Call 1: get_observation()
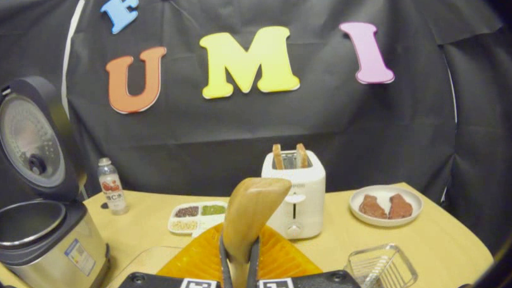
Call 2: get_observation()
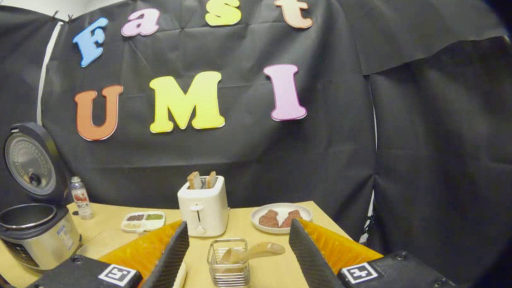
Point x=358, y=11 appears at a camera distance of 79.6 centimeters.
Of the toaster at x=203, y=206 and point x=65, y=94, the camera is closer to the toaster at x=203, y=206.
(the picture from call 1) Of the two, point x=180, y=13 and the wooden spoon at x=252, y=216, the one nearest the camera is the wooden spoon at x=252, y=216.
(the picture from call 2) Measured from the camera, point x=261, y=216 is 65.6 centimeters away.
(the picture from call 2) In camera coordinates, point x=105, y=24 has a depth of 69.7 centimeters.
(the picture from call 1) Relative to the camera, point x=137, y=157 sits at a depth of 71.2 centimeters.
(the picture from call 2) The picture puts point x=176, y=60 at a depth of 86.0 centimeters.
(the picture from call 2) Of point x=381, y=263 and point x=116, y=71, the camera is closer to point x=381, y=263.
